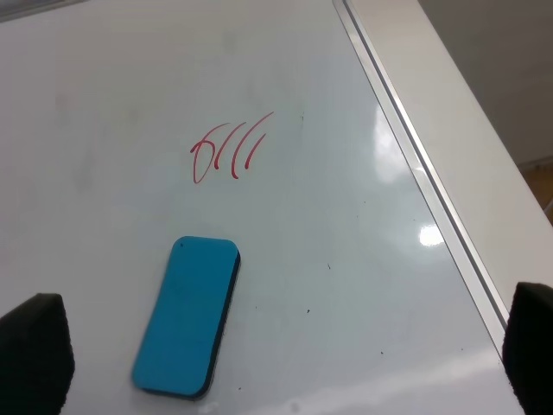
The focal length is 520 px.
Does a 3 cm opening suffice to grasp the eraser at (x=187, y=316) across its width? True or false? False
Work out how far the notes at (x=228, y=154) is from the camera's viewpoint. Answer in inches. 18.8 in
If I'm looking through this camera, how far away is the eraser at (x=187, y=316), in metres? 0.375 m
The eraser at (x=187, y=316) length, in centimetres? 12.1 cm
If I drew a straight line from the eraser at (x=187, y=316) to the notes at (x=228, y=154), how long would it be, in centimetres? 16.5 cm
